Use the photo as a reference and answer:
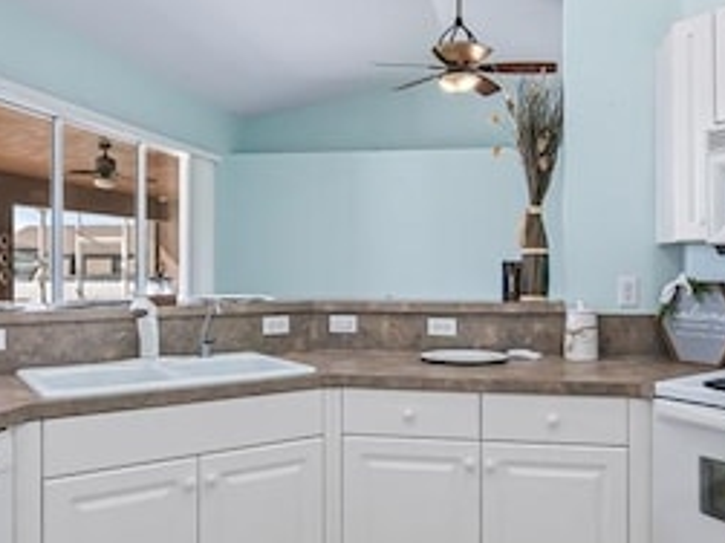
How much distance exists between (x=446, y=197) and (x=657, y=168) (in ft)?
14.9

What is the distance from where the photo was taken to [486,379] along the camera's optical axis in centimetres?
232

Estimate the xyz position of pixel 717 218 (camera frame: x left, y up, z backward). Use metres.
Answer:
(-1.08, 0.16, -2.36)

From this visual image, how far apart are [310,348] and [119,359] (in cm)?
70

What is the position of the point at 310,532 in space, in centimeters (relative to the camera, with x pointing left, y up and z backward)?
(15, -79, -243)

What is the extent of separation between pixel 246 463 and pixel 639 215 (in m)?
1.58

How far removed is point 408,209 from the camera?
24.0 feet

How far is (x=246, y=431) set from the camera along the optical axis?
2303 mm

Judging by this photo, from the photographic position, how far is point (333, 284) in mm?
7421

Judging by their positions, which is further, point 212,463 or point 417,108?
point 417,108

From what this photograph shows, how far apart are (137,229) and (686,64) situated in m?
4.95

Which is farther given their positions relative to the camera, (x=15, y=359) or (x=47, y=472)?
(x=15, y=359)

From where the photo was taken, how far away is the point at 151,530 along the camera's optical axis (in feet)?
7.02

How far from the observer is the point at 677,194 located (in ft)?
8.32

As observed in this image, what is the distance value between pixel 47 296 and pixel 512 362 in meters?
3.88

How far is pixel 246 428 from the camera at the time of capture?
2.30m

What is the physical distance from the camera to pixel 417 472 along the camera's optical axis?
2391 mm

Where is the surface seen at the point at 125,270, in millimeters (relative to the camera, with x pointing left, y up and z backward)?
(1870, 17, -6436)

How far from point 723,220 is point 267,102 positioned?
234 inches

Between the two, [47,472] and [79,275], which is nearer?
[47,472]

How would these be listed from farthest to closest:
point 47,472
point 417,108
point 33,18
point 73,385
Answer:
point 417,108 → point 33,18 → point 73,385 → point 47,472

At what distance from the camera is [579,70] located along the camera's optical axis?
2.83 m

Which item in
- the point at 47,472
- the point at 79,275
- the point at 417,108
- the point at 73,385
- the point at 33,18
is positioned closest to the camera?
the point at 47,472
